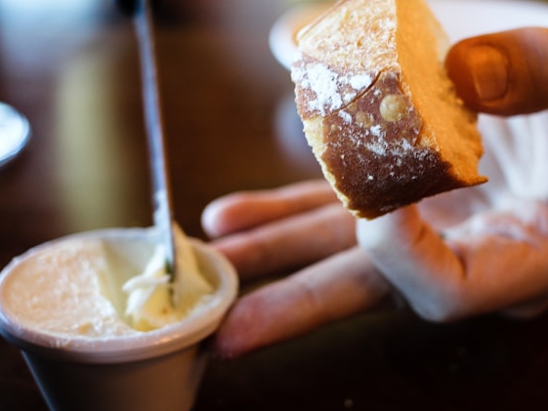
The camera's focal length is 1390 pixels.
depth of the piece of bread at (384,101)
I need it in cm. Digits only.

34.4

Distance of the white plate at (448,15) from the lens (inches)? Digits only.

24.1

